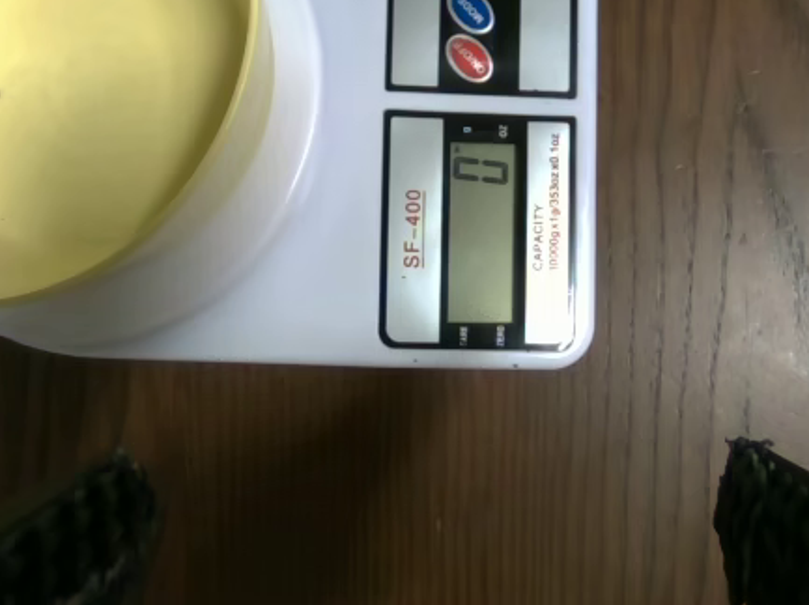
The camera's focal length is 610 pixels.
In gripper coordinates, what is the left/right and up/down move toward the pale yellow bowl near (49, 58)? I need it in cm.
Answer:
left: 10.4 centimeters / up: 5.2 centimeters
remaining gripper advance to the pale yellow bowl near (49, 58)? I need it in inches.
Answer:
3.9 inches
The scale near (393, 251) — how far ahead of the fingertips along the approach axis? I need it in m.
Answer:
0.087 meters
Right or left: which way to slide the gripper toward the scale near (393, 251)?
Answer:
left
